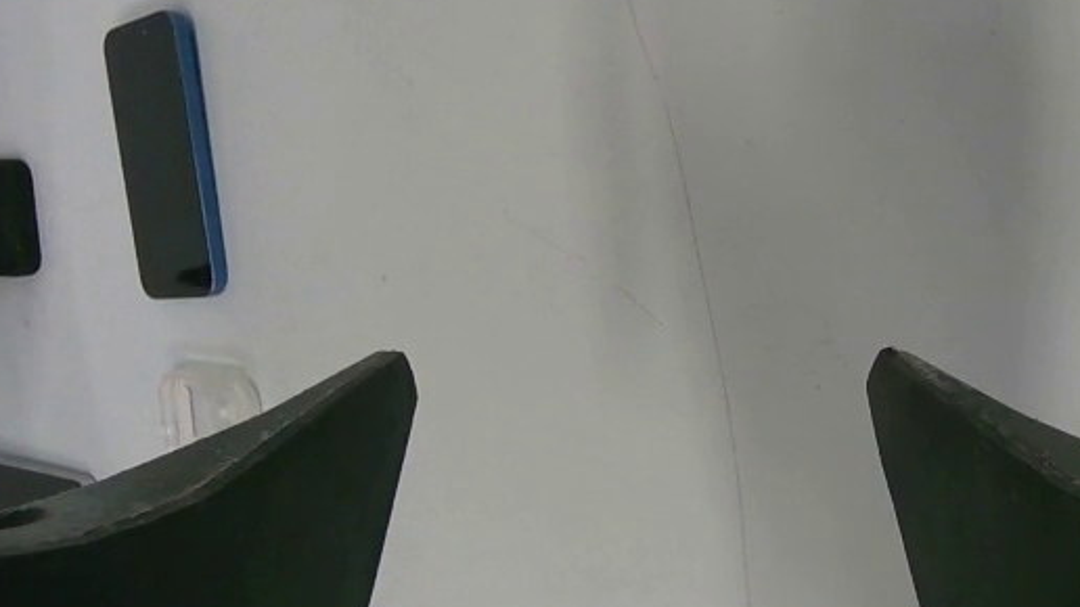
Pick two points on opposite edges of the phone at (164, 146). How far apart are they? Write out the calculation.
Real span ≈ 14.5 cm
Opposite edges: (145, 17), (186, 295)
Span in the image = √((186 − 145)² + (295 − 17)²) = 281 px
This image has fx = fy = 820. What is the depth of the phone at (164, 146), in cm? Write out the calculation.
Depth = focal length × real span / span in the image = 820 × 14.5 / 281 = 42.3 cm
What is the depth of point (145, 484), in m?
0.085
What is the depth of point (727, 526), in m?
0.291
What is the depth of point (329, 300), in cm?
38.6
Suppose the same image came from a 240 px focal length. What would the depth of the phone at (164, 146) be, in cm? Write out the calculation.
Depth = focal length × real span / span in the image = 240 × 14.5 / 281 = 12.4 cm
